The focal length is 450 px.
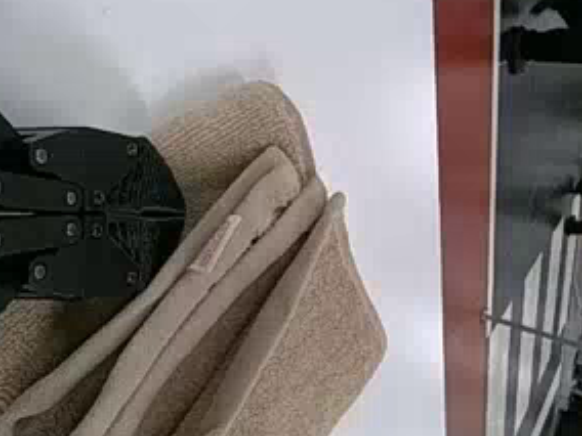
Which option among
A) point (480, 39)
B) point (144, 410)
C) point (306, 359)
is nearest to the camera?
point (144, 410)

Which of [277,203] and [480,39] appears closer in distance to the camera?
[277,203]

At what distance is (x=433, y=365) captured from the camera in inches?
20.13

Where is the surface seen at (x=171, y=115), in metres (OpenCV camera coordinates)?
(-0.061, -0.053, 0.233)

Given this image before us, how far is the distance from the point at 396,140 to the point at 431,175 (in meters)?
0.073

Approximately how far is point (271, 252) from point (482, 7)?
103.48 inches

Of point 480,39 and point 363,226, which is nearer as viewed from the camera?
point 363,226

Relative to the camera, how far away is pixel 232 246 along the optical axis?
0.719ft

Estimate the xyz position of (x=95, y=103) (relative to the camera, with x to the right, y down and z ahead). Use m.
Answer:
(-0.090, -0.053, 0.212)

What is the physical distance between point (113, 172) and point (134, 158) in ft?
0.039

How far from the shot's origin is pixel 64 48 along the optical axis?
0.201 meters

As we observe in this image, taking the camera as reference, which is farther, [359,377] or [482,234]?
[482,234]

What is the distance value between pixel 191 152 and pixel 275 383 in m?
0.151

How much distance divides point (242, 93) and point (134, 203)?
0.273ft

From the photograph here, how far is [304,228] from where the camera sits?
0.254m

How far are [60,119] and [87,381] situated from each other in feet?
0.381

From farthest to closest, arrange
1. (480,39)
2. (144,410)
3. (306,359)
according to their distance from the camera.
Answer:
(480,39) > (306,359) > (144,410)

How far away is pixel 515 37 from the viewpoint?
272.6 cm

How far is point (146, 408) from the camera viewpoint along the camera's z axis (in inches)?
8.27

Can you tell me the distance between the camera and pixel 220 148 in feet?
0.768

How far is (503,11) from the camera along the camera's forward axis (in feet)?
8.435

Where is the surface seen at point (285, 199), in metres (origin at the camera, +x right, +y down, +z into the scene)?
(-0.002, -0.010, 0.241)

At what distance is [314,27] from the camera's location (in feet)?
0.926
